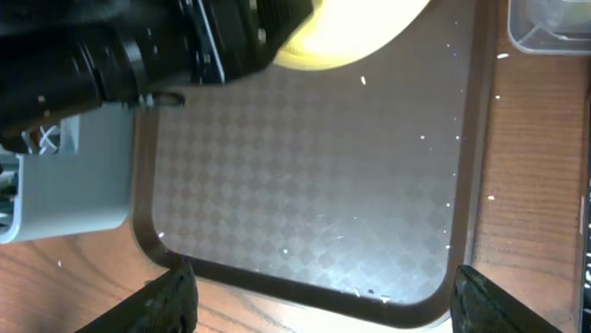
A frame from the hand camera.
Comparing the spot at pixel <149, 150> with the spot at pixel <520, 191>, the object at greater depth is the spot at pixel <149, 150>.
The estimated distance from the spot at pixel <328, 165> to the spot at pixel <416, 167> is 0.069m.
From where the picture was taken, the spot at pixel <255, 214> is about 0.334m away.
Taking the spot at pixel <480, 38> as the reference, the spot at pixel <31, 237> is farther away by 0.068m.
The spot at pixel <328, 165> lies at roughly 0.306m from the camera.
The depth of the spot at pixel <416, 167> is 0.278m.
